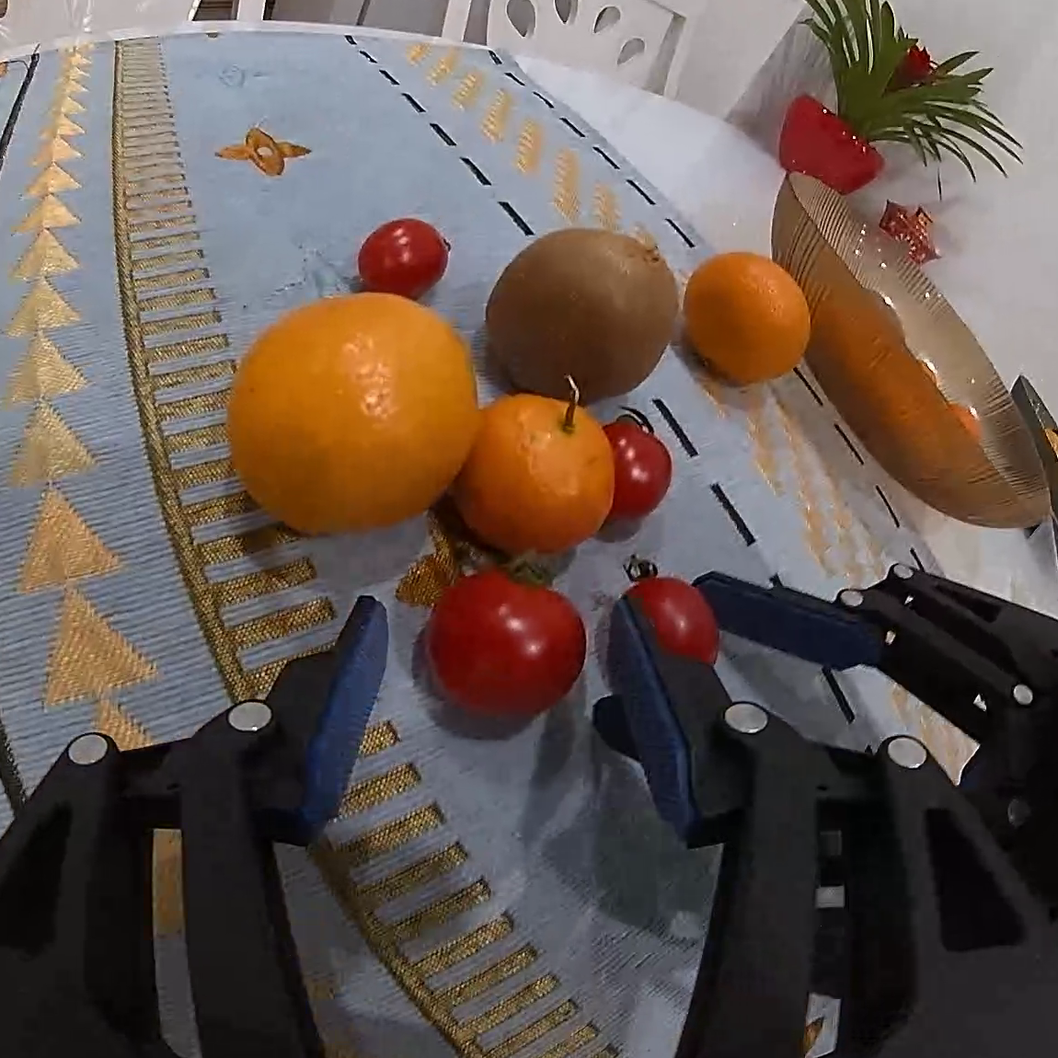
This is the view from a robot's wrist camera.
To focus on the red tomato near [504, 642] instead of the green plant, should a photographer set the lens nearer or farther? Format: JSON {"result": "nearer"}
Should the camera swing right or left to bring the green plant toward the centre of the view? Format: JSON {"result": "right"}
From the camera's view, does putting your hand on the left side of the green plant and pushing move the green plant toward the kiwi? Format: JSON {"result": "no"}
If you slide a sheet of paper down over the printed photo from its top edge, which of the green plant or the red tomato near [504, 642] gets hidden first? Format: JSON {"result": "the green plant"}
